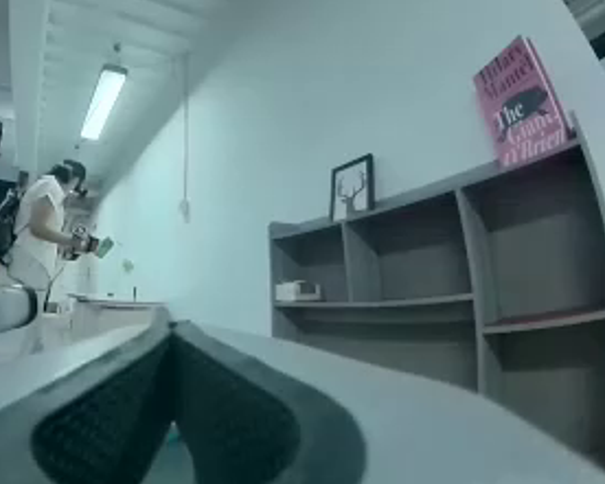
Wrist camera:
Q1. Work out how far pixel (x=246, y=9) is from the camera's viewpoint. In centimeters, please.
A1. 154.3

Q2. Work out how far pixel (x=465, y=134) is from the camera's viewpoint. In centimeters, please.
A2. 81.0

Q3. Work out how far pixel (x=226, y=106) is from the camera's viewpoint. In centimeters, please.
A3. 166.8

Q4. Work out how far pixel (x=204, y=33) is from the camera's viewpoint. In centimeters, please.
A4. 190.9

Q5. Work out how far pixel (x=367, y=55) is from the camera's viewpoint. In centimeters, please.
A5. 101.1

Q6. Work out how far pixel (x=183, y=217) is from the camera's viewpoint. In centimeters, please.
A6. 195.4

